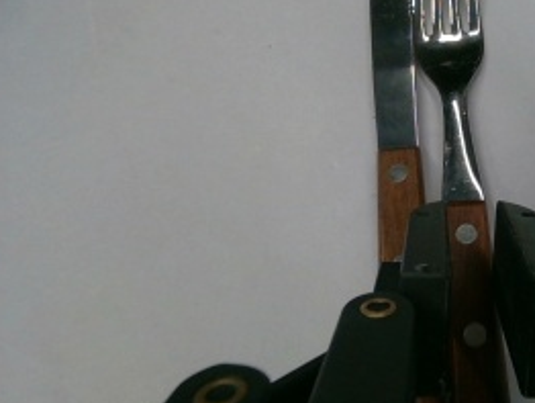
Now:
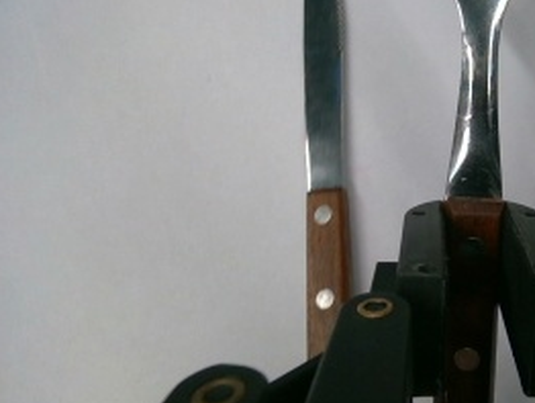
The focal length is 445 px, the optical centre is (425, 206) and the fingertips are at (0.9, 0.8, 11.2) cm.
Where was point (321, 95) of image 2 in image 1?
[390, 57]
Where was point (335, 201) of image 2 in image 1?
[412, 160]
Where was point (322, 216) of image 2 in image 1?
[396, 176]
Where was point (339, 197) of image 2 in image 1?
[416, 156]
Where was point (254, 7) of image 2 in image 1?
out of view
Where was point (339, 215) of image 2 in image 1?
[417, 175]
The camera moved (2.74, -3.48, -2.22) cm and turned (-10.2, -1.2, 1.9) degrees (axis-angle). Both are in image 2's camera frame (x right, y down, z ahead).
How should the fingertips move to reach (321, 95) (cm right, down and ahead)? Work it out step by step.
Match in image 1: (390, 57)
Lens distortion: small
Corrected for the turn = (390, 57) rotated by (10.2, 1.2, -1.9) degrees = (390, -36)
Disparity in y = -36 - 95 = -131 px
Pixels from centre = -36 - 206 = -242 px
Depth = (focal length × move down - pixels from centre × move ahead) / disparity = (445 × (-3.48) - (-242) × (-2.22)) / (-131) = (-1548.6 - 537.24) / (-131) = -2085.84 / (-131) = 15.9 cm
Right of the camera = (x - centre x) × depth / focal length = (321 - 425) × 15.9 / 445 = -3.7 cm
Down from the camera = (y - centre y) × depth / focal length = (95 - 206) × 15.9 / 445 = -4.0 cm
From the fingertips = (right, down, depth) - fingertips = (-3.7, -4.0, 15.9) - (0.9, 0.8, 11.2) = (-4.6, -4.8, 4.7) cm
Between the fingers? no
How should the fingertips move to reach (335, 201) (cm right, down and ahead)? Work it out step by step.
Match in image 1: (412, 160)
Lens distortion: small
Corrected for the turn = (412, 160) rotated by (10.2, 1.2, -1.9) degrees = (418, 78)
Disparity in y = 78 - 201 = -123 px
Pixels from centre = 78 - 206 = -128 px
Depth = (focal length × move down - pixels from centre × move ahead) / disparity = (445 × (-3.48) - (-128) × (-2.22)) / (-123) = (-1548.6 - 284.16) / (-123) = -1832.76 / (-123) = 14.9 cm
Right of the camera = (x - centre x) × depth / focal length = (335 - 425) × 14.9 / 445 = -3.0 cm
Down from the camera = (y - centre y) × depth / focal length = (201 - 206) × 14.9 / 445 = -0.2 cm
From the fingertips = (right, down, depth) - fingertips = (-3.0, -0.2, 14.9) - (0.9, 0.8, 11.2) = (-3.9, -1.0, 3.7) cm
Between the fingers? no
